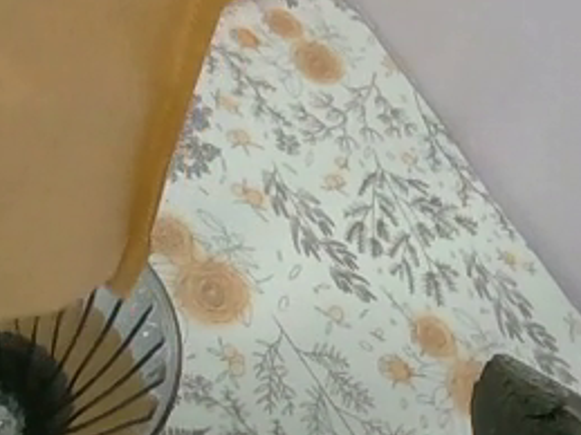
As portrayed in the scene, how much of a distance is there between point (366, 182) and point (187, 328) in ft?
0.584

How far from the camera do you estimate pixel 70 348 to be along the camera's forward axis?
315mm

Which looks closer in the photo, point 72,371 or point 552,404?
point 552,404

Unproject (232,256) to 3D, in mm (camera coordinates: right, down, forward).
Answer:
(-35, 24, 518)

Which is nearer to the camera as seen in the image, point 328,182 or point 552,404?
point 552,404

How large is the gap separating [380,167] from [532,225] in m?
0.115

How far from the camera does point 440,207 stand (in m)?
0.607

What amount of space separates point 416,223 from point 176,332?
330 mm

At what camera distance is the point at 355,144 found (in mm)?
610

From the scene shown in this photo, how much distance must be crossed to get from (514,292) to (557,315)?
0.033 meters

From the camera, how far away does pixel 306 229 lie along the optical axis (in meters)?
0.551

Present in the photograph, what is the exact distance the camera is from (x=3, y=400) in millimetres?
326

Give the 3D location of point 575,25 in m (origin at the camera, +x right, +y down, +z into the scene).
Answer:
(0.175, -0.118, 0.562)

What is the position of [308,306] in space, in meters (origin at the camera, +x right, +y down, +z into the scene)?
(0.010, 0.053, 0.518)

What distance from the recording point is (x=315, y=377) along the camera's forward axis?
1.616 feet

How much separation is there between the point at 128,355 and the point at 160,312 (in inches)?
0.79

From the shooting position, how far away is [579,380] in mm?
565

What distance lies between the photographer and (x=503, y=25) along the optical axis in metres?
0.603

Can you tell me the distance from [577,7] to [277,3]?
217 millimetres

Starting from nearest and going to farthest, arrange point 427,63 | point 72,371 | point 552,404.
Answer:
point 552,404 < point 72,371 < point 427,63

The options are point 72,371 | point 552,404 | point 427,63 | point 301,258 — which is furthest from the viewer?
point 427,63

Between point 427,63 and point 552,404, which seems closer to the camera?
point 552,404

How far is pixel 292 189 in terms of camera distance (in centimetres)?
56.6
